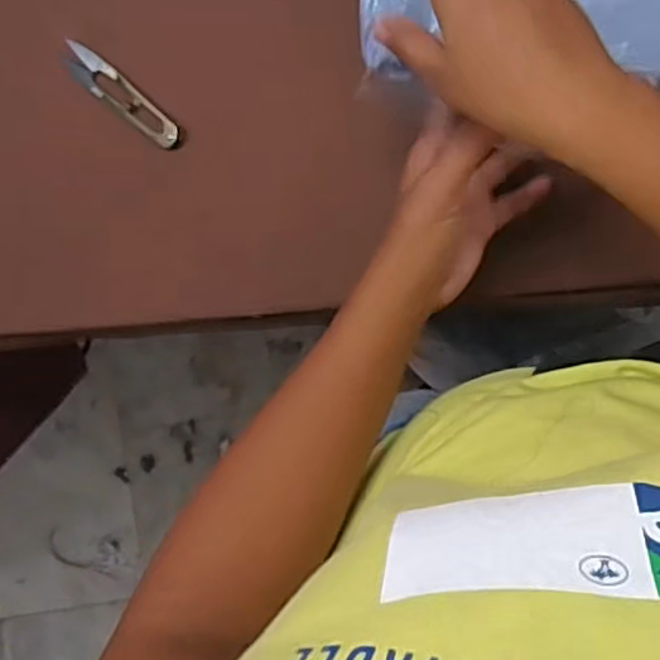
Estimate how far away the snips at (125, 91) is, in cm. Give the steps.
Edge pixels: (66, 45), (182, 138)
True size: about 10.1 cm
Size in pixels = sqrt((182 - 66)^2 + (138 - 45)^2) = 149 px
Focal length: about 740 px
Depth = focal length * true size / size in pixels = 740 * 10.1 / 149 = 50.2 cm
